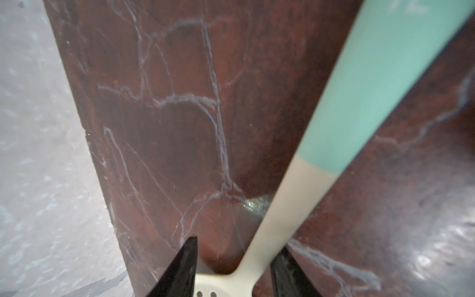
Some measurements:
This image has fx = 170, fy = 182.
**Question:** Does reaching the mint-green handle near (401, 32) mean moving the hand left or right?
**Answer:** Right.

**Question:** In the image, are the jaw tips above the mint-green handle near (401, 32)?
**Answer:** No.

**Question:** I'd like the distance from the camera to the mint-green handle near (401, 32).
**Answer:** 4.1 cm.

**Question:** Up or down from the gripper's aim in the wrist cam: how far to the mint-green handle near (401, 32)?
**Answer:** 9.4 cm up.

